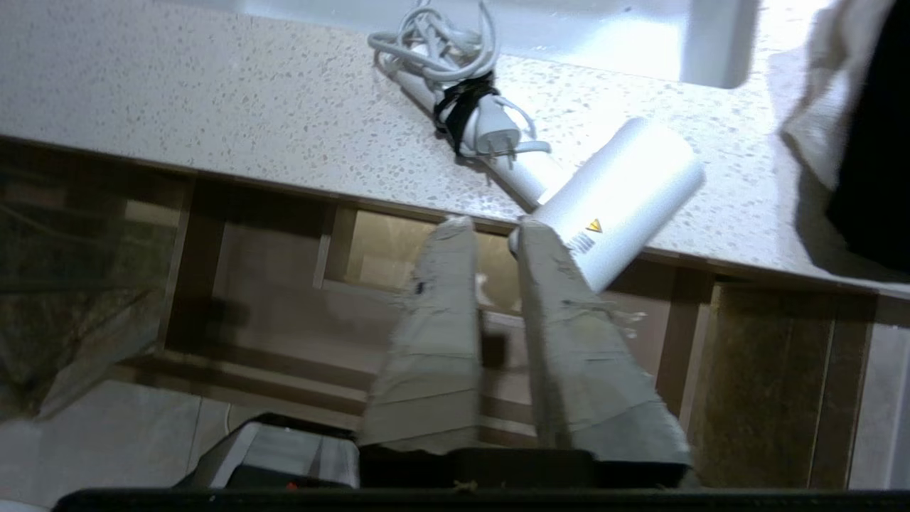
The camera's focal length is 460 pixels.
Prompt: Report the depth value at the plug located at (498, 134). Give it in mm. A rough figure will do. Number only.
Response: 339

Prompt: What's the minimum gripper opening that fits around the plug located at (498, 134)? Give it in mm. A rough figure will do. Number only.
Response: 30

